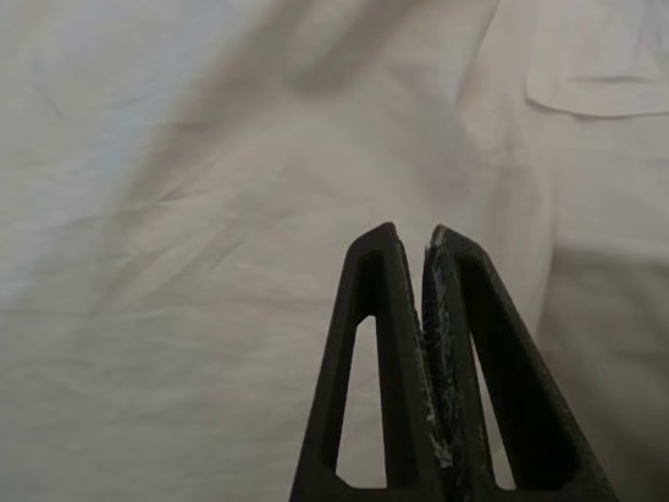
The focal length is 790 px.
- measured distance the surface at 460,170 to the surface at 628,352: 13 centimeters
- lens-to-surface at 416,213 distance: 32 centimeters
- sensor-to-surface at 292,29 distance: 31 centimeters
